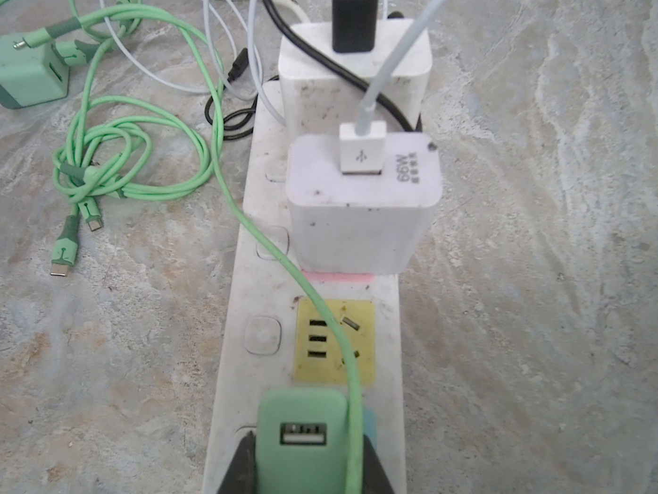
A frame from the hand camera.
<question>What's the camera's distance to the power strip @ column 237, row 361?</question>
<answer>5.2 inches</answer>
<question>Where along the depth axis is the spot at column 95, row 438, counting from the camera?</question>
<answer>5.7 inches</answer>
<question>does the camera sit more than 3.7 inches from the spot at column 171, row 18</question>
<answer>Yes</answer>
